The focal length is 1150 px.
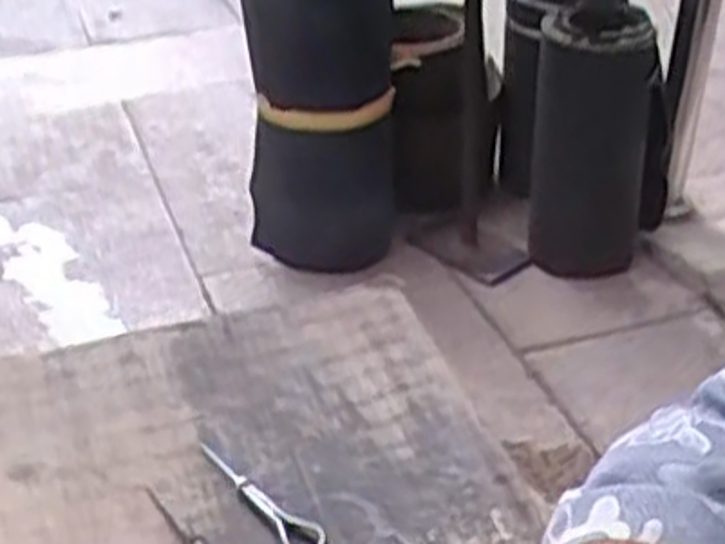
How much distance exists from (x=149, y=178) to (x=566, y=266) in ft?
1.750

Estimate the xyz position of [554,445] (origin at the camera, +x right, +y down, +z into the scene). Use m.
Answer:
(0.184, 0.167, 1.110)

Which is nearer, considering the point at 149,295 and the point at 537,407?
the point at 537,407

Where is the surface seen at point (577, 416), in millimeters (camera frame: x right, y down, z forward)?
(215, 145, 1156)

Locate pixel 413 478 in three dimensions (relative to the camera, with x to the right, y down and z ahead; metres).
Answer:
(0.035, 0.141, 0.788)

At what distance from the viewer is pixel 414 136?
131.8 centimetres

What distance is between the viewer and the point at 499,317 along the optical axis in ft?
4.178

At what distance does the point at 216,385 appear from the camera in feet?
2.907

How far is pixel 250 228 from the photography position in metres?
1.402

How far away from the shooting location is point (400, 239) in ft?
4.507

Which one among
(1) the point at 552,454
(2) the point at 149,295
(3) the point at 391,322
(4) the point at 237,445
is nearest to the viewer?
(4) the point at 237,445

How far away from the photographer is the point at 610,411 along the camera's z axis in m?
1.164

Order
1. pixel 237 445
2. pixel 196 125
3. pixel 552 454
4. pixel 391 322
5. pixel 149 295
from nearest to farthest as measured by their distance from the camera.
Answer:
pixel 237 445, pixel 391 322, pixel 552 454, pixel 149 295, pixel 196 125

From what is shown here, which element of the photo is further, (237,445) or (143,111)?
(143,111)

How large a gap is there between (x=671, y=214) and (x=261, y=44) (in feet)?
1.896

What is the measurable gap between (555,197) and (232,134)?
45.8 centimetres

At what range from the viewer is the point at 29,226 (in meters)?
1.379

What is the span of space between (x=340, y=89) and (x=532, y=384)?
0.364 metres

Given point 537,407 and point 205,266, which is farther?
point 205,266

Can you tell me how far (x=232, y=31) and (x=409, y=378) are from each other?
3.221 feet

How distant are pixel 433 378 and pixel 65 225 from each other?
2.226 ft

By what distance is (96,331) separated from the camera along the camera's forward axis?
126.4 centimetres

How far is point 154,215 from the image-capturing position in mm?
1410
